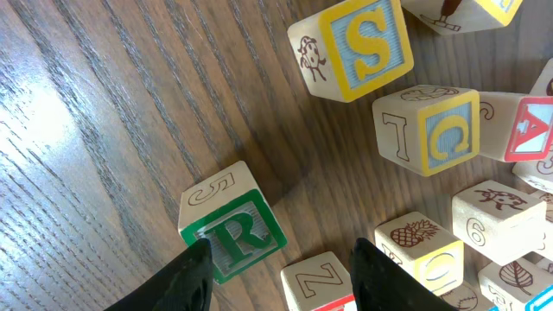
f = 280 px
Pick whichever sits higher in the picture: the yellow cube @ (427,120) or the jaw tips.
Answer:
the yellow cube @ (427,120)
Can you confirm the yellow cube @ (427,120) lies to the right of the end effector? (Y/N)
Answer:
Y
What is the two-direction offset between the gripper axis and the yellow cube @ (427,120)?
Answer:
right by 5.8 cm / up by 3.7 cm
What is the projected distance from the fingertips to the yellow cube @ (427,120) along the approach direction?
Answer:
3.1 cm
